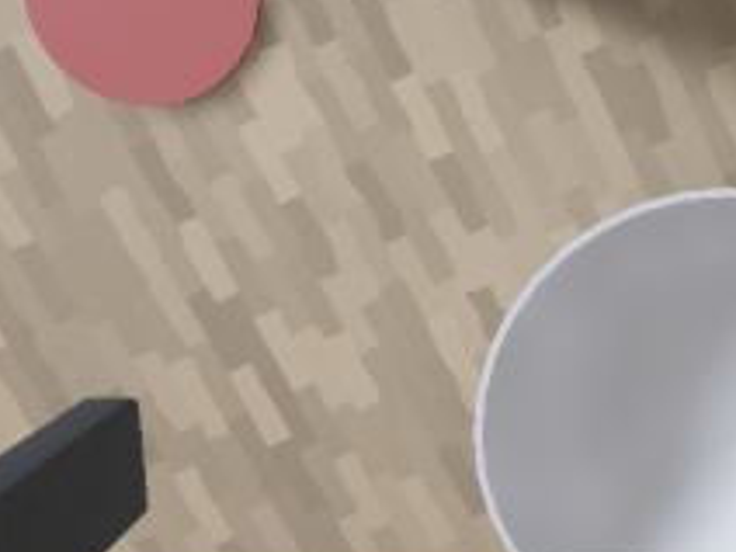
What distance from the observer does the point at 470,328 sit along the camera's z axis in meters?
0.373

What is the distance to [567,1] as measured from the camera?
13.08 inches

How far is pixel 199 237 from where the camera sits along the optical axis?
0.390 m

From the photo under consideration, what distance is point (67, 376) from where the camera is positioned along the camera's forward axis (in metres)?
0.417

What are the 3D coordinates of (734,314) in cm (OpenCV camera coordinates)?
(16.2, 1.9, 34.2)

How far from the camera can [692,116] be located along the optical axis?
1.085 ft

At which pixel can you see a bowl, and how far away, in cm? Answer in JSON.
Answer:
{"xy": [709, 397], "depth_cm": 35.2}

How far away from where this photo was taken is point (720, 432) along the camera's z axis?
0.355 m

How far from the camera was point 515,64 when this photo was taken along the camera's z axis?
0.343 metres

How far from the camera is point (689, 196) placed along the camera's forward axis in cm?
27.8
